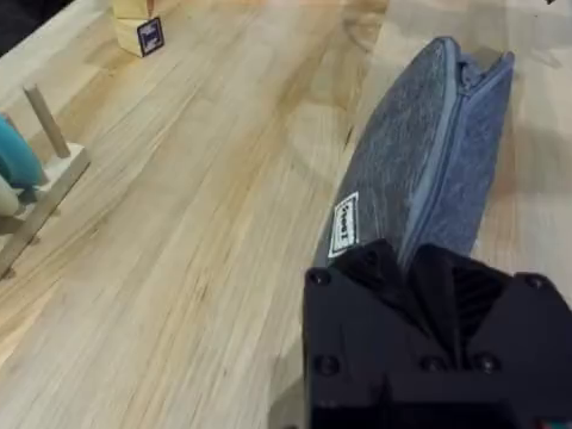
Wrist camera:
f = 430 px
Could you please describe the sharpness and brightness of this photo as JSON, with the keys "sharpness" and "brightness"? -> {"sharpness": "somewhat soft", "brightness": "well lit"}
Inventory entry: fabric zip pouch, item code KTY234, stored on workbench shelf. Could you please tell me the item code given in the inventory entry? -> KTY234
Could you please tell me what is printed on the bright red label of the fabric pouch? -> The label is white, not red.
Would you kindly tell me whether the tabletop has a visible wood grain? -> Yes, it does.
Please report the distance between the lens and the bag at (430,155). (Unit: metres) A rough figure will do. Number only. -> 0.22
